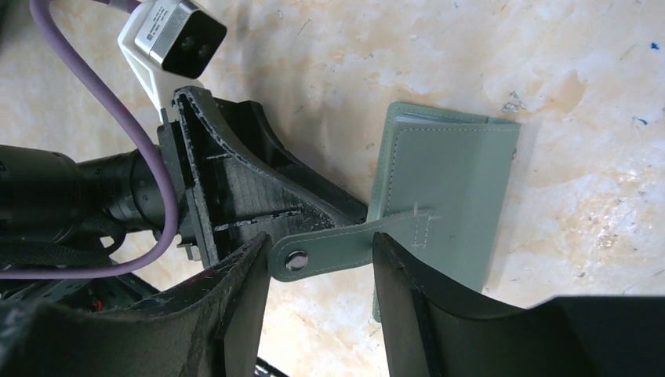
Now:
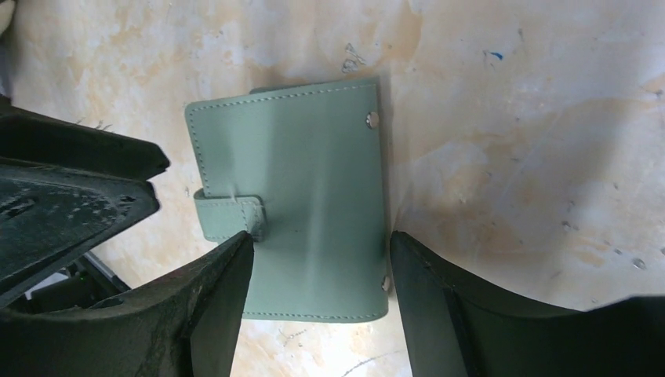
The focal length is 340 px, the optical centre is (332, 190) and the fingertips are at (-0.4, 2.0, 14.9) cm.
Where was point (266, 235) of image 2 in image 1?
[429, 241]
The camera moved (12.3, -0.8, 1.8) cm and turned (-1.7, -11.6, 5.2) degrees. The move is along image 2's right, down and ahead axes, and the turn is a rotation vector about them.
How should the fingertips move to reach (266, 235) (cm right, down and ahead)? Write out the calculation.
Same point in image 1: (429, 241)
Lens distortion: small
Without the rotation = (429, 241) rotated by (1.7, 11.6, -5.2) degrees = (513, 222)
Shift in x = 513 - 266 = 247 px
Pixels from centre = 513 - 332 = 181 px
Depth = (focal length × move right - pixels from centre × move ahead) / shift = (340 × 12.3 - 181 × 1.8) / 247 = (4182 - 325.8) / 247 = 3856.2 / 247 = 15.6 cm
Right of the camera = (x - centre x) × depth / focal length = (266 - 332) × 15.6 / 340 = -3.0 cm
Down from the camera = (y - centre y) × depth / focal length = (235 - 190) × 15.6 / 340 = 2.1 cm
From the fingertips = (right, down, depth) - fingertips = (-3.0, 2.1, 15.6) - (-0.4, 2.0, 14.9) = (-2.6, 0.1, 0.7) cm
Would the fingertips close on that exact spot? maybe
